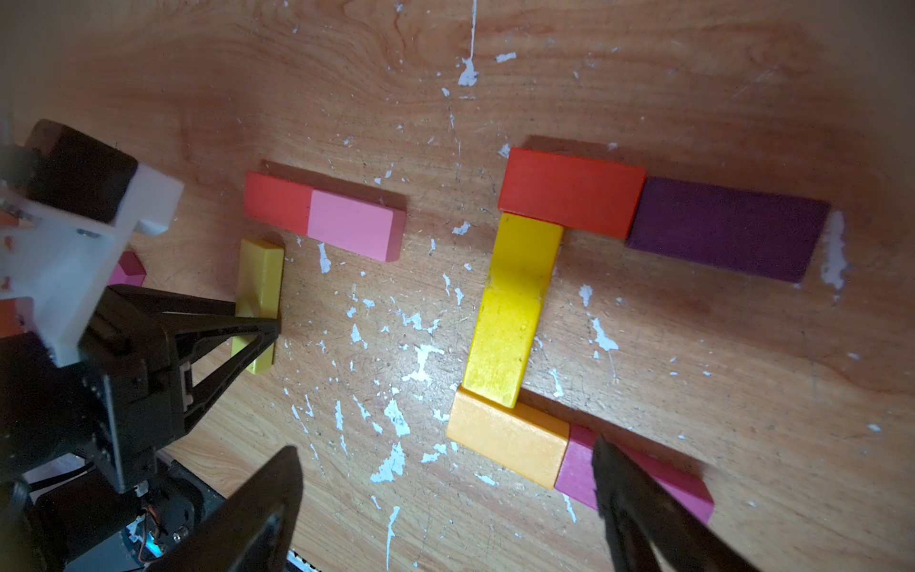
<question>Camera's view: is leftward or rightward the way to push the orange block seen at (508, 433) so it ends up touching the red block seen at (277, 200)?</question>
<answer>Leftward</answer>
<question>If the wrist camera were rolled a half turn about its viewing axis before the shot, which side of the orange block seen at (508, 433) would the pink block seen at (354, 225) appear on, right or left?</question>
<answer>Right</answer>
<question>If the image is covered over from the top downward, is the orange block seen at (508, 433) hidden before the yellow bar?</question>
<answer>No</answer>
<question>Going from the top of the image toward the bottom, which do you get to later: the red-orange block seen at (570, 191) or the yellow bar?</question>
<answer>The yellow bar</answer>
<question>Between the claim that the yellow bar is further left than the red block seen at (277, 200) and the claim that the red block seen at (277, 200) is further left than the yellow bar, which is mistaken, the second claim or the first claim?</question>
<answer>The first claim</answer>
<question>Pushing the pink block seen at (354, 225) over toward the red-orange block seen at (570, 191): right or left, camera view?</question>
<answer>Right</answer>
